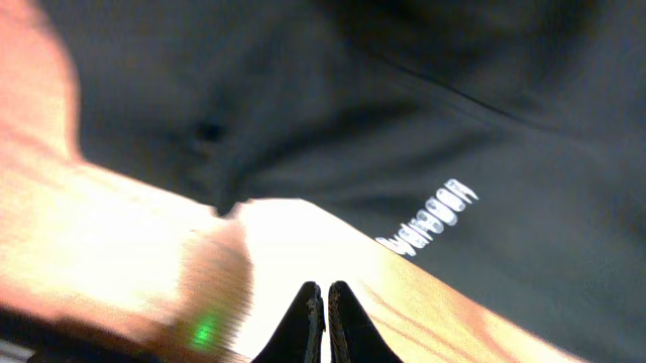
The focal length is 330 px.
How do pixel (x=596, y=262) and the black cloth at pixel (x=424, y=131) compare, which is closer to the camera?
The black cloth at pixel (x=424, y=131).
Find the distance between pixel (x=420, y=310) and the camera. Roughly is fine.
23 cm.
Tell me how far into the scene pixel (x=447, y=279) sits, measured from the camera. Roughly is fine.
22 cm.
